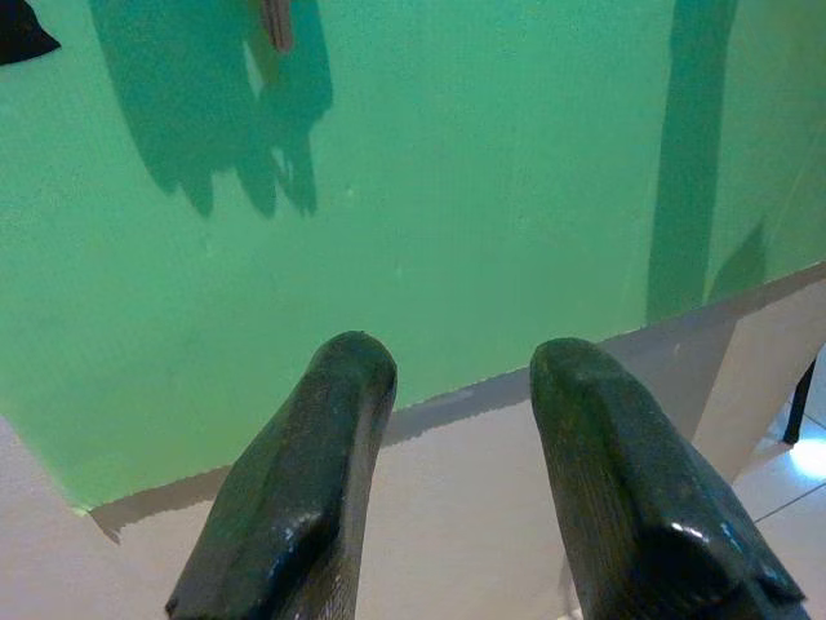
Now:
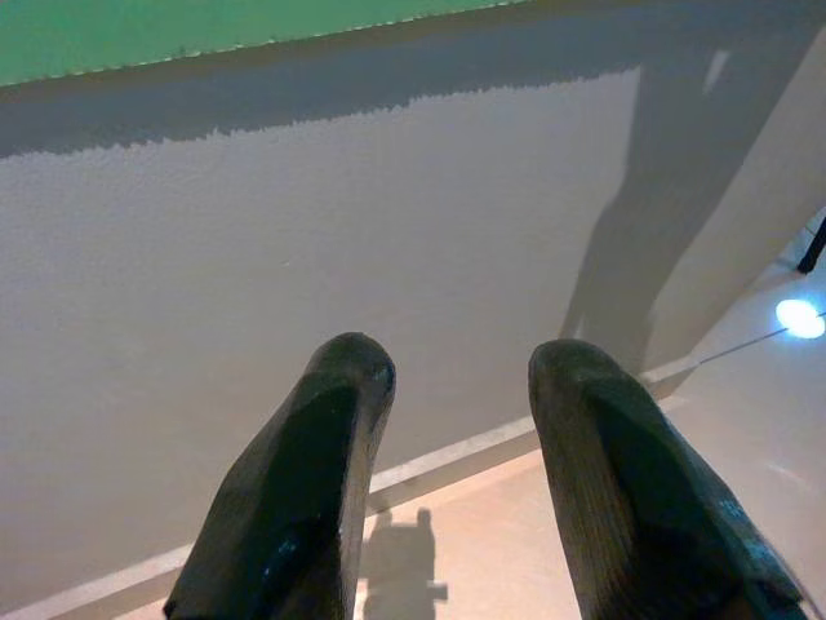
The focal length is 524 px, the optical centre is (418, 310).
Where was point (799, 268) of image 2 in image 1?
[785, 439]
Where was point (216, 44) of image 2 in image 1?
hidden
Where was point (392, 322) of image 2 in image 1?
[411, 566]
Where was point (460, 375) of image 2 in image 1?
[472, 597]
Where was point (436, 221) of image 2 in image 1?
[446, 489]
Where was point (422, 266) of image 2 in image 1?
[436, 521]
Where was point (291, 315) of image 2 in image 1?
hidden
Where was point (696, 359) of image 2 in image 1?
hidden
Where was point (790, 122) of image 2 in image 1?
[721, 372]
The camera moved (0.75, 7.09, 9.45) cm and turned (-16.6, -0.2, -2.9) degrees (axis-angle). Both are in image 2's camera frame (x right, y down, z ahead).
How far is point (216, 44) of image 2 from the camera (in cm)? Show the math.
Same point in image 1: hidden, so can't triangulate
Depth by eye ~ 17.9 cm
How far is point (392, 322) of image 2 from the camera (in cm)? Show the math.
Same point in image 1: (411, 566)
Lens distortion: small
Without the rotation = (411, 566) rotated by (16.6, 0.2, 2.9) degrees = (405, 397)
Disparity in y = 397 - 322 = 75 px
Pixels from centre = 397 - 310 = 87 px
Depth = (focal length * move down - pixels from centre * move ahead) / disparity = (524 * 7.09 - 87 * 9.45) / 75 = (3715.16 - 822.15) / 75 = 2893.01 / 75 = 38.6 cm
